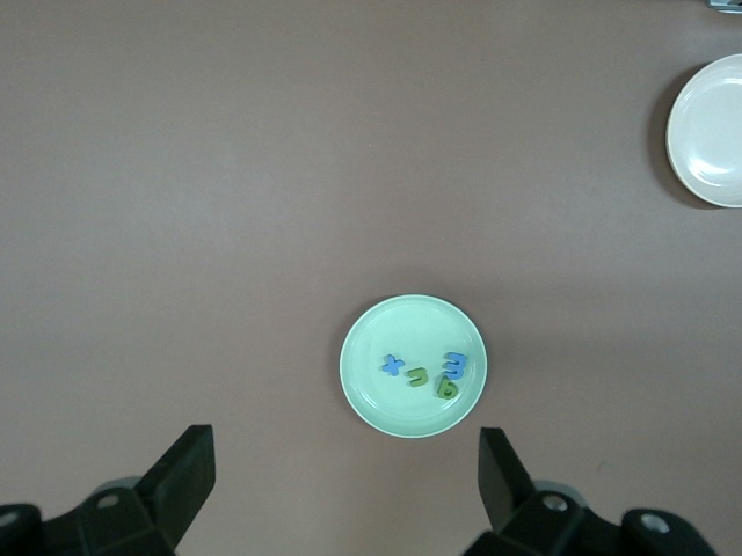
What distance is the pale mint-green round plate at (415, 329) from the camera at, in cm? about 62.7 cm
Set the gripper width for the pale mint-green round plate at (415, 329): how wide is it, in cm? about 19.9 cm
